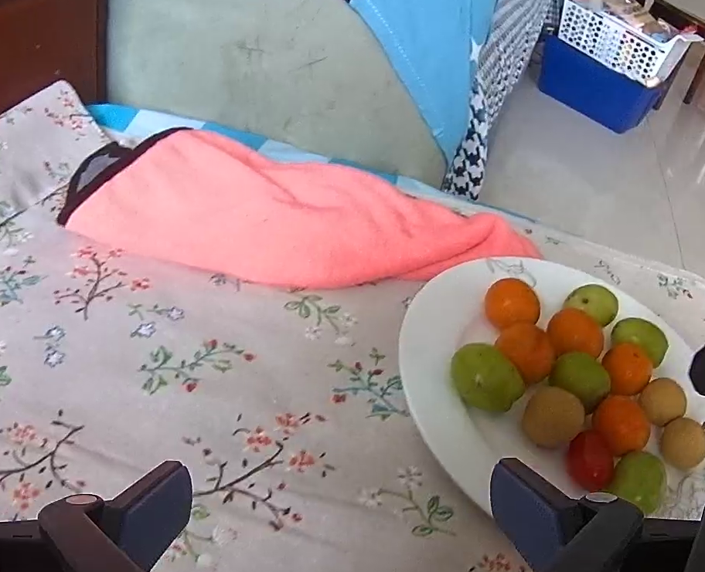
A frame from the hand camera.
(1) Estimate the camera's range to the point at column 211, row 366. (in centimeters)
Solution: 26.1 cm
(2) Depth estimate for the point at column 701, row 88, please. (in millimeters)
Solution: 2213 mm
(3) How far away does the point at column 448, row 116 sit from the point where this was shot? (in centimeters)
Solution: 42.0 cm
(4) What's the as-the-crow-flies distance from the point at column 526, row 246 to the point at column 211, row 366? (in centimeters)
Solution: 22.1 cm
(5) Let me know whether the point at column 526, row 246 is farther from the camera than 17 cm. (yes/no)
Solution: Yes
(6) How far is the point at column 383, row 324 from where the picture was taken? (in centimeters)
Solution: 30.6 cm
